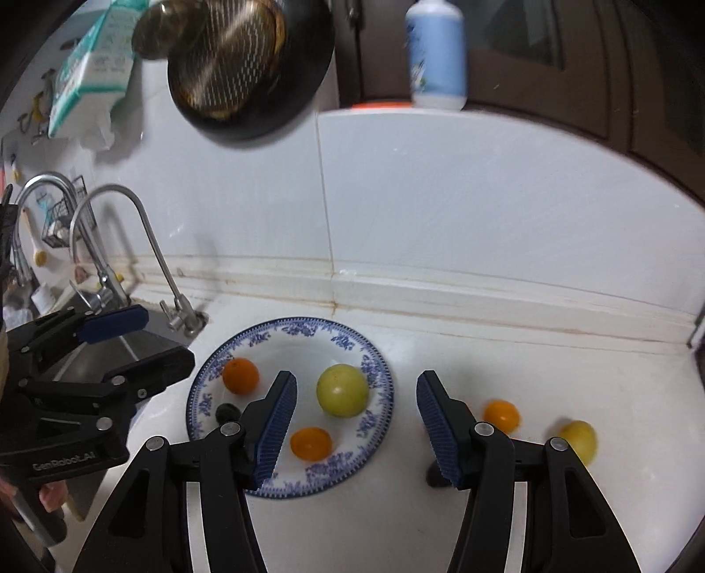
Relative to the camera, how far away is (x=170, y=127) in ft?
0.83

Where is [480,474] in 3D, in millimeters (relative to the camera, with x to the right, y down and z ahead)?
(34, 47, 57)

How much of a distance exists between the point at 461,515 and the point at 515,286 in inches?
10.10

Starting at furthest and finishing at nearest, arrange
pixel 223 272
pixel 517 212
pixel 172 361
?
1. pixel 223 272
2. pixel 517 212
3. pixel 172 361

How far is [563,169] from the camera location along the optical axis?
7.45 inches

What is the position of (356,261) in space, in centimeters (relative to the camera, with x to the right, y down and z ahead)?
(0.0, -5.0, 33.1)

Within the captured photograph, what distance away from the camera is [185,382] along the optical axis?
0.879ft

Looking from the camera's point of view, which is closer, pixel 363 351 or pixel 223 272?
pixel 363 351

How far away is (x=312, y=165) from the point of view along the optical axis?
265 mm

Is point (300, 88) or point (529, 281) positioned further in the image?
point (529, 281)

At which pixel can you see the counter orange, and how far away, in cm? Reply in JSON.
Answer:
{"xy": [501, 416], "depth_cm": 19.4}

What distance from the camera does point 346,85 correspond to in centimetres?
24.8

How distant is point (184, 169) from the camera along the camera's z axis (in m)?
0.30

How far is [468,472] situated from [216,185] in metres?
0.39

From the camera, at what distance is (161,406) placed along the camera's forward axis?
23.9 centimetres

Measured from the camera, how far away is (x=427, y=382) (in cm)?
10.2

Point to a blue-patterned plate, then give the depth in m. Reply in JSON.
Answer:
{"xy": [373, 353], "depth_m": 0.280}

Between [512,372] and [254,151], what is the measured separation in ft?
1.26

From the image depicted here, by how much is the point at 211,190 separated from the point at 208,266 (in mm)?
136

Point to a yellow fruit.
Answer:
(580, 439)
